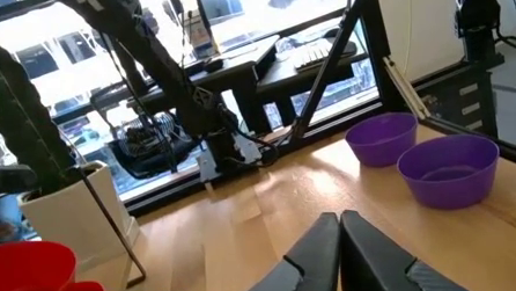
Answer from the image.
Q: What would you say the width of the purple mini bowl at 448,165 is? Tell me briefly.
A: Roughly 11.4 cm.
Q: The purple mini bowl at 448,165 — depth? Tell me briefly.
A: Approximately 51.6 cm.
